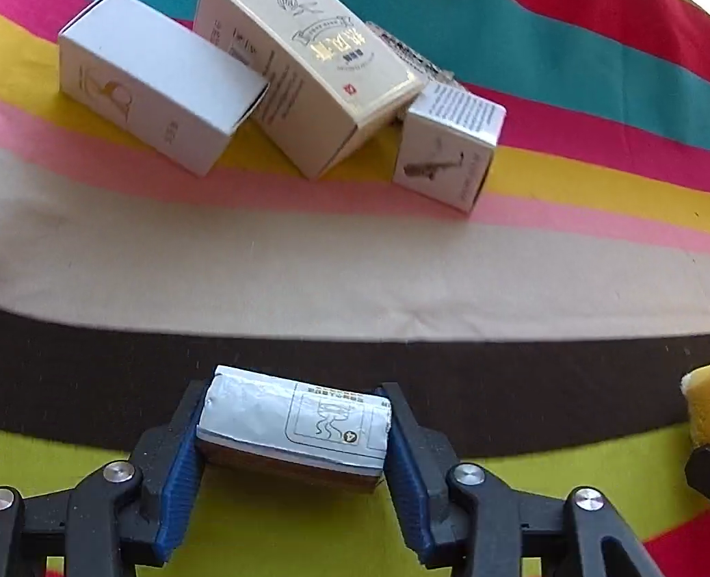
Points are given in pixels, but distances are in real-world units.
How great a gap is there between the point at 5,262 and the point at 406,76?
0.18 metres

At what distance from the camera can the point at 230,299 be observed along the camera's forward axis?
0.470 feet

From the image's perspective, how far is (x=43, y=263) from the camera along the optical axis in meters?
0.12

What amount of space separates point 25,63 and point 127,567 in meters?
0.20

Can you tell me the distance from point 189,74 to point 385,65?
7.9cm

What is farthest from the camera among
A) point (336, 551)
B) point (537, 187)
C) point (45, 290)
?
point (537, 187)

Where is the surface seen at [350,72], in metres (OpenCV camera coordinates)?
(0.000, -0.084, 0.149)

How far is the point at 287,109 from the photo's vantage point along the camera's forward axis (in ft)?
0.52

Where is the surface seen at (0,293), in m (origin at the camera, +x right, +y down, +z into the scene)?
(-0.125, 0.002, 0.112)

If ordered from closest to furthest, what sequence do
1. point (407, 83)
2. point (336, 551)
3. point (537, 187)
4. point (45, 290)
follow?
point (336, 551) < point (45, 290) < point (407, 83) < point (537, 187)

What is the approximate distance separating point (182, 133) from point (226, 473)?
122mm

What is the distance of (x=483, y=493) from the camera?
0.07 meters

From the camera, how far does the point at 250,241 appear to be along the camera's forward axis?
0.517 ft

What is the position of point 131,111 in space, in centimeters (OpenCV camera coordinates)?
(-8.7, -7.1, 14.0)

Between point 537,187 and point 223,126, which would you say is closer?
point 223,126

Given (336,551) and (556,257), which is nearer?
(336,551)

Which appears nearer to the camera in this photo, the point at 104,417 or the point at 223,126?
the point at 104,417

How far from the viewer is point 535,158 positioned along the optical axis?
8.80 inches

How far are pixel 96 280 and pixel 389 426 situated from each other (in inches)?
4.47

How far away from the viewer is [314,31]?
0.15 meters

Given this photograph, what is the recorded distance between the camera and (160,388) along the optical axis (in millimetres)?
120

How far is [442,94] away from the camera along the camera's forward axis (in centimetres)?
17.3

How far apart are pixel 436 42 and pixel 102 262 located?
0.701 feet
